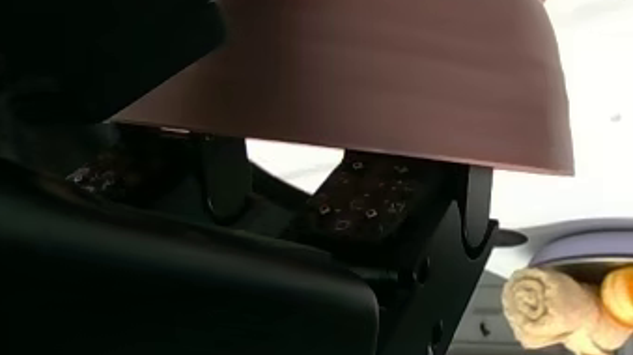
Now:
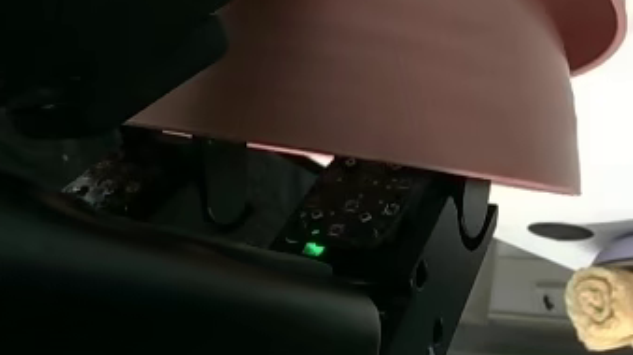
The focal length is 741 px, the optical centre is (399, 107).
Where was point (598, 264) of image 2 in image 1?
[532, 266]
